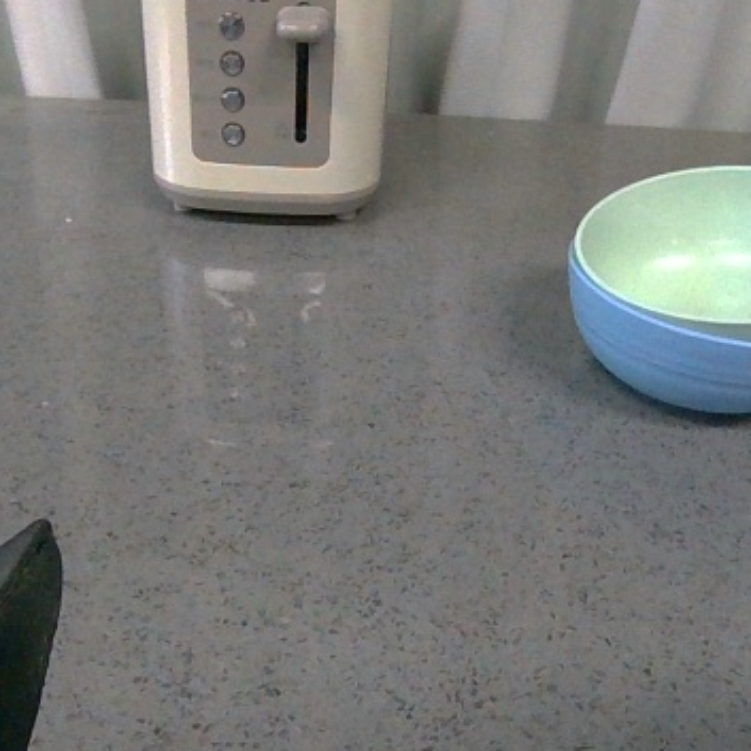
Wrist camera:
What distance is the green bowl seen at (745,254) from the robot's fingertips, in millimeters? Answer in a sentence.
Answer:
Measured from the fingertips, the green bowl seen at (745,254) is 397 millimeters away.
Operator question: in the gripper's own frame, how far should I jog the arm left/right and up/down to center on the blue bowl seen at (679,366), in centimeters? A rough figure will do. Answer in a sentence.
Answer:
The alignment correction needed for the blue bowl seen at (679,366) in gripper coordinates is 14 centimeters to the right and 10 centimeters down.
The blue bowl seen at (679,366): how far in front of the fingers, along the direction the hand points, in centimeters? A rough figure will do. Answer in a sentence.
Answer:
The gripper's remaining advance to be level with the blue bowl seen at (679,366) is 23 centimeters.
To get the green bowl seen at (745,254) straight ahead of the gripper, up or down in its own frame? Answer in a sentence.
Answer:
For pointing at the green bowl seen at (745,254), the required vertical shift in the gripper frame is down.
